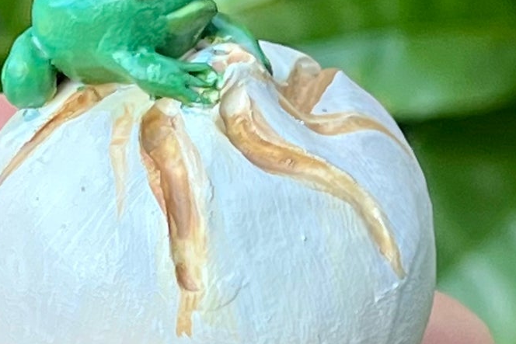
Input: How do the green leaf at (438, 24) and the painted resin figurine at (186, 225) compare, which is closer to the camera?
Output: The painted resin figurine
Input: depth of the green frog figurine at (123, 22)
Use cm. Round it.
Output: 19 cm
